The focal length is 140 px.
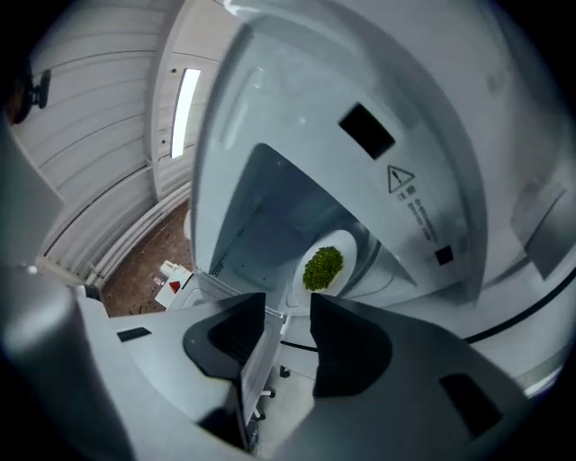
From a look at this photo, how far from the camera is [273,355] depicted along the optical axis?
239 millimetres

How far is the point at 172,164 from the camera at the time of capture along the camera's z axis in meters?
1.928

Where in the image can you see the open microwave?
[271,206]

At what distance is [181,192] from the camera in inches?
85.33

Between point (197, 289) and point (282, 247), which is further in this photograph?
point (282, 247)

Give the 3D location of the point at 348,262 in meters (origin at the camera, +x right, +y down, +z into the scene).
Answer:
(0.093, 0.050, 0.199)

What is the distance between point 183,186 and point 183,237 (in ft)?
3.183

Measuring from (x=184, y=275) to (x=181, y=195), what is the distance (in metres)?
1.686

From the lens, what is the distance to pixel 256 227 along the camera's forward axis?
35.8 cm

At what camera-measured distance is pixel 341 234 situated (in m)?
0.247

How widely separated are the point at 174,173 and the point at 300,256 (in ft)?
10.276

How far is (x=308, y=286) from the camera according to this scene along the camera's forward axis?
0.246 meters

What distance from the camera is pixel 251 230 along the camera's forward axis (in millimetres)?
346

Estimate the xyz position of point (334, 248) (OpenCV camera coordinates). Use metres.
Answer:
(0.085, 0.033, 0.246)

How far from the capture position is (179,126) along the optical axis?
1.200 meters

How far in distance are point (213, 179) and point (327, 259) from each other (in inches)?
8.43

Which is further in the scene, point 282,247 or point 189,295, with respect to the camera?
point 282,247

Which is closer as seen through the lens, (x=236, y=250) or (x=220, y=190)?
(x=220, y=190)
